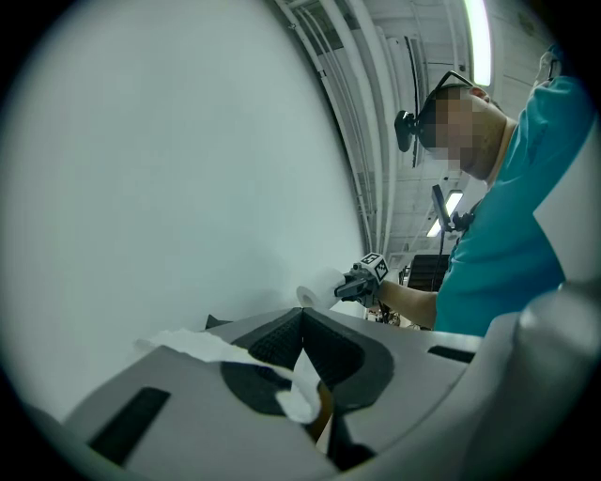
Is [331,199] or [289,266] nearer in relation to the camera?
[289,266]

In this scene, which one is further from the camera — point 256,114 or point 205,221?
point 256,114

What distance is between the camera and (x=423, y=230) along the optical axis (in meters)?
2.46

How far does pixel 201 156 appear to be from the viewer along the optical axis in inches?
7.65

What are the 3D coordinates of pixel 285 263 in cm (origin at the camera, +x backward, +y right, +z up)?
(-42.0, -4.7, -7.1)

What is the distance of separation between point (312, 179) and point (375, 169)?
1.11m

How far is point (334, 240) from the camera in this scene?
3.018 ft

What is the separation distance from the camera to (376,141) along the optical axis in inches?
40.25

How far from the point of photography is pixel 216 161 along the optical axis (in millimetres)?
221

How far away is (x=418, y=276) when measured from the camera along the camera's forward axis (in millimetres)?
3419

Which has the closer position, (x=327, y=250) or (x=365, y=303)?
(x=365, y=303)

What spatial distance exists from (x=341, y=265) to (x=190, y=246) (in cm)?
105.8

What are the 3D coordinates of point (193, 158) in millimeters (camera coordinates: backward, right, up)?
(-183, -177, 136)

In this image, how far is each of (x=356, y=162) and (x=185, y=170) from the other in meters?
1.64

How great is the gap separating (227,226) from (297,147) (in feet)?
1.41

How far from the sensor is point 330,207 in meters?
0.84

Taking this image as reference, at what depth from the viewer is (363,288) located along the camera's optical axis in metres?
0.38

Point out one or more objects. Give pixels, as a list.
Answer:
- lit strip light (479, 37)
